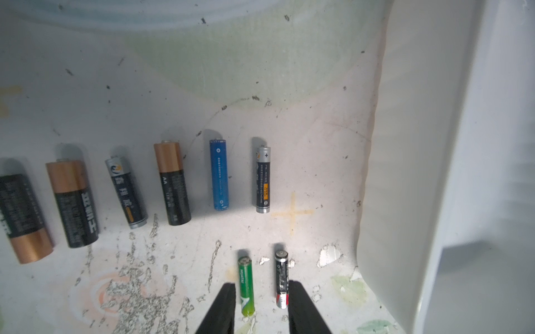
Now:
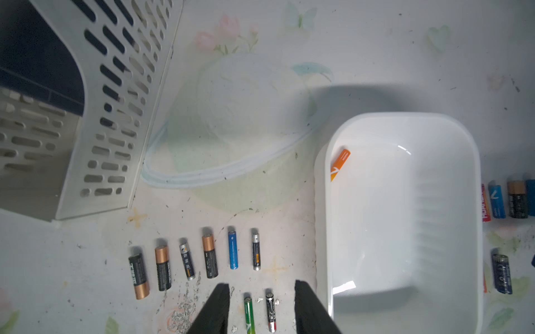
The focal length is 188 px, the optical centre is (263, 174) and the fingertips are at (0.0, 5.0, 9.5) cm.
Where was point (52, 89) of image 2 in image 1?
out of view
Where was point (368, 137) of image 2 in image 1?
out of view
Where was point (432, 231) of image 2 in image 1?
out of view
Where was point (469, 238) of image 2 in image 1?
out of view
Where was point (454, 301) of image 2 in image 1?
out of view
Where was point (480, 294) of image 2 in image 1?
out of view
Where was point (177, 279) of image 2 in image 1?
[110, 226]
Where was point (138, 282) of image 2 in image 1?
[16, 231]
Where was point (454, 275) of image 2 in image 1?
out of view
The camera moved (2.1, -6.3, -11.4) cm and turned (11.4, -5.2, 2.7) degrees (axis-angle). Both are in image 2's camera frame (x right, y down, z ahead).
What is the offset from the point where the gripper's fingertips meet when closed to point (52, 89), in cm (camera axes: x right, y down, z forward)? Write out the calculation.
In image 1: out of view, so can't triangulate
Depth by eye ≈ 15.9 cm
Right of the camera ≈ -17.9 cm
Down from the camera ≈ -6.9 cm
Offset = (right, down, depth) − fingertips = (-17.9, -6.9, 15.9) − (0.0, 5.0, 9.5) = (-17.9, -11.9, 6.4) cm
Would the fingertips close on that exact spot? no
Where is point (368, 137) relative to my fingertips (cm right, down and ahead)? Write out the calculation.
In image 1: out of view, so can't triangulate
Depth by eye ≈ 24.0 cm
Right of the camera ≈ 13.6 cm
Down from the camera ≈ -4.4 cm
Offset = (right, down, depth) − fingertips = (13.6, -4.4, 24.0) − (0.0, 5.0, 9.5) = (13.6, -9.4, 14.5) cm
Would the fingertips close on that exact spot? no
